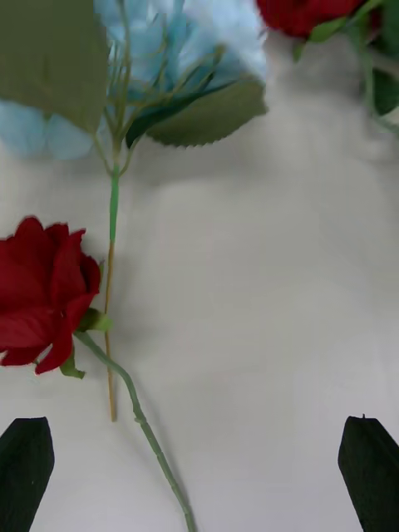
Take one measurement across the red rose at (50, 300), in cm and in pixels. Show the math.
Actual span ≈ 8.1 cm
Endpoints: (50, 226), (50, 370)
Span in the image = 370 − 226 = 144 px
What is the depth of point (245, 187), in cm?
24.9
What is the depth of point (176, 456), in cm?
25.4
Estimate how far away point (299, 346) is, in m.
0.27
